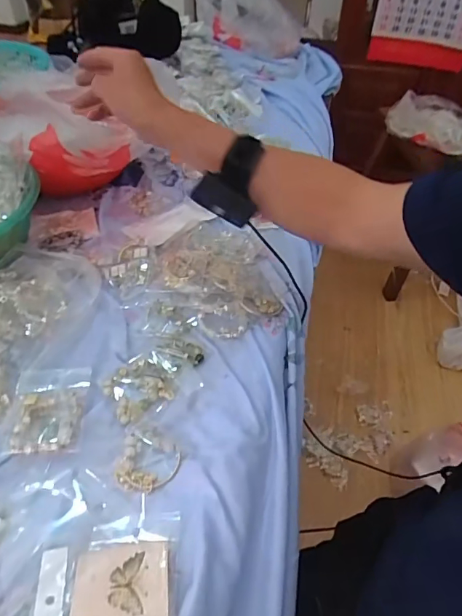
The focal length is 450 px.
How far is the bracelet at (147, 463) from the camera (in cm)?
40.1
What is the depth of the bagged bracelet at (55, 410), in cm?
43.1
